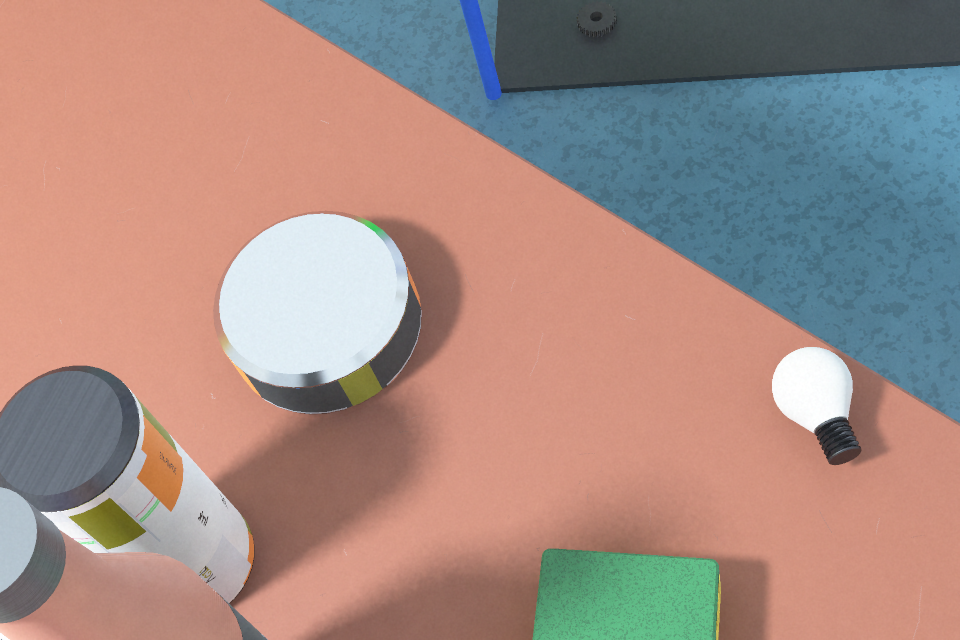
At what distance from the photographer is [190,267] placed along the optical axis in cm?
66.6

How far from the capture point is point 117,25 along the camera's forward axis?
74.6 centimetres

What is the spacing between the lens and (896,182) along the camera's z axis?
4.496 feet

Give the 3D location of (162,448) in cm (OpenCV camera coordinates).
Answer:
(-11.0, 4.4, 50.0)

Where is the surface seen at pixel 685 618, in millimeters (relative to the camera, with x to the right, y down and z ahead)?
(74, 107, 521)

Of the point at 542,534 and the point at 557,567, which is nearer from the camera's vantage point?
the point at 557,567

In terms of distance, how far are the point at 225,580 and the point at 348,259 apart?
142 mm

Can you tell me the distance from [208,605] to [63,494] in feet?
0.23

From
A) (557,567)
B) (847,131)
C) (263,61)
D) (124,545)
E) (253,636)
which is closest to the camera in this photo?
(253,636)

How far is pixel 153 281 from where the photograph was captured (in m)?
0.67

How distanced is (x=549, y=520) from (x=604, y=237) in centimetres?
13.3

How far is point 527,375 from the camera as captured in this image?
610 mm

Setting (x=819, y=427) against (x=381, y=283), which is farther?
(x=381, y=283)

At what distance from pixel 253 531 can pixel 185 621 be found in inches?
7.02

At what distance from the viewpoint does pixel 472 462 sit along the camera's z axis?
1.955 ft

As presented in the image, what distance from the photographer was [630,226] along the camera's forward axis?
636 millimetres

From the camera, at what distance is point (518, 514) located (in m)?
0.58

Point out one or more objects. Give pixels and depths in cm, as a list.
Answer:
- bulb (818, 399): 55.4 cm
